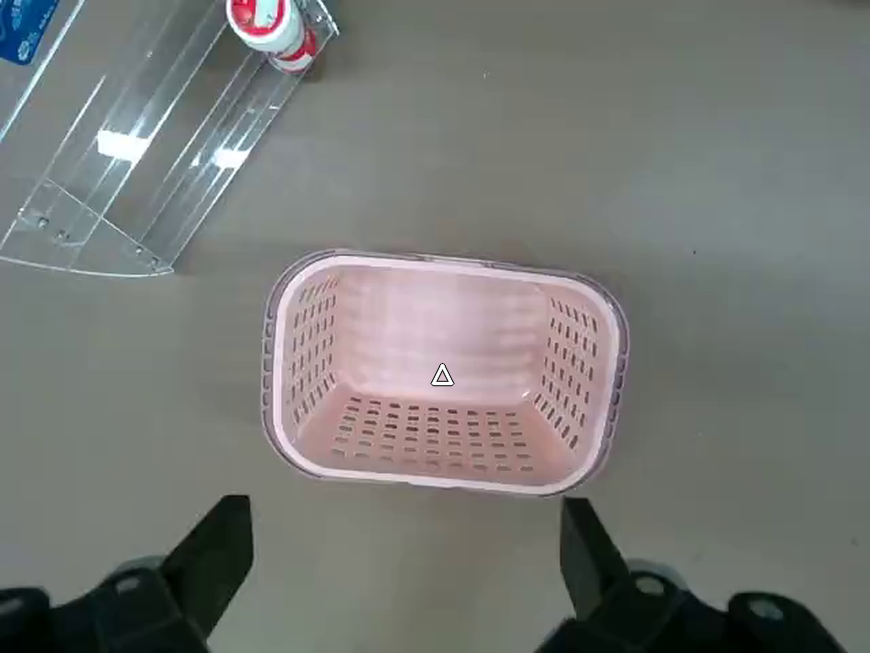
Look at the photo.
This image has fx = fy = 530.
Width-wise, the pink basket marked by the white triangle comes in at 19.9 centimeters.
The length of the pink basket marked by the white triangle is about 29.8 centimeters.
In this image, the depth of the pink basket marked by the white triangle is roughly 61.3 centimeters.
